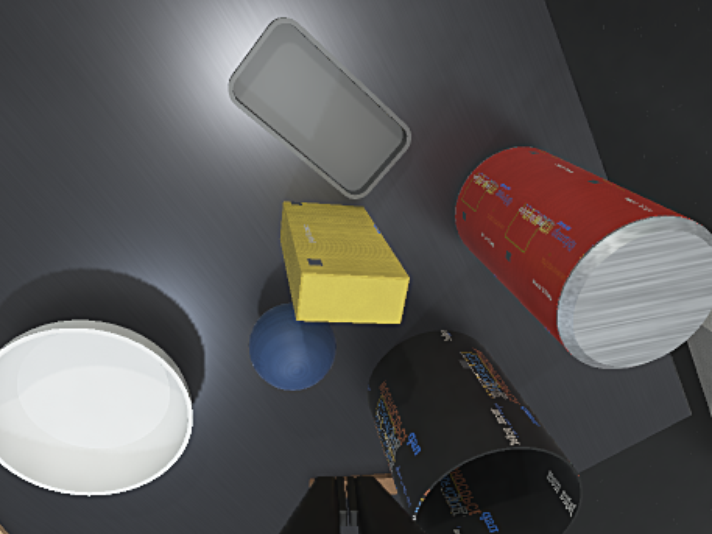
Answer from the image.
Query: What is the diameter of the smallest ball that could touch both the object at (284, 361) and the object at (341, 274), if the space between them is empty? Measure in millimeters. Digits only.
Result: 30
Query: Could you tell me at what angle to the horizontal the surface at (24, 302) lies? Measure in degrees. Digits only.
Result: 0
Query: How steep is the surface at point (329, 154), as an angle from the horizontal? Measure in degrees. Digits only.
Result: 0
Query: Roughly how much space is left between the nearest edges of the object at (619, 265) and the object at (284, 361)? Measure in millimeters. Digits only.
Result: 87
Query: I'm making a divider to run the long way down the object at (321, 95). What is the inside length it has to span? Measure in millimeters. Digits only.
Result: 85
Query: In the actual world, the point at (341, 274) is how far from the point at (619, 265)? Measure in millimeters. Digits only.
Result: 101
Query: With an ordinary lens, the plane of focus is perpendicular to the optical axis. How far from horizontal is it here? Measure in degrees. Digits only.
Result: 27
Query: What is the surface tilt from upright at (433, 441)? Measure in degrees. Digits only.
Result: 0
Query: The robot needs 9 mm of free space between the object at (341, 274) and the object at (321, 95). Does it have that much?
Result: no
